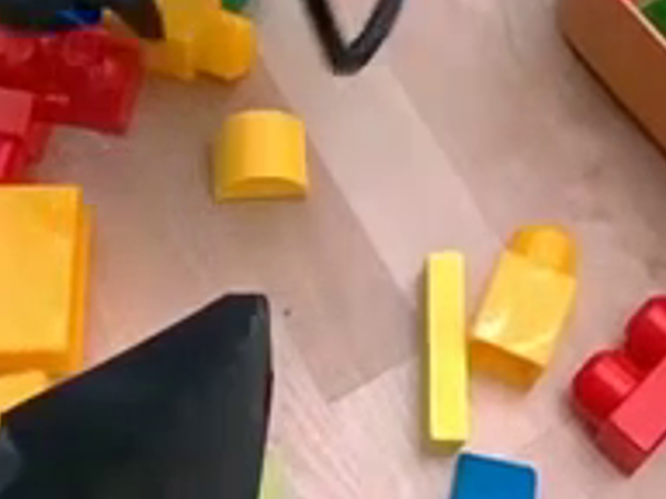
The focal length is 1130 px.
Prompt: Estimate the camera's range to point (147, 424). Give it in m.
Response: Estimated at 0.077 meters.

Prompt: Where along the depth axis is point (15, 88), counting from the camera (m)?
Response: Depth: 0.449 meters.

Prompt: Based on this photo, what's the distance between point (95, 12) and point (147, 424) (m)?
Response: Looks like 0.399 meters.

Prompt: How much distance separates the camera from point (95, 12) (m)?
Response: That's 0.453 meters.

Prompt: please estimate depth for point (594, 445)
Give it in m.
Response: 0.431 meters.

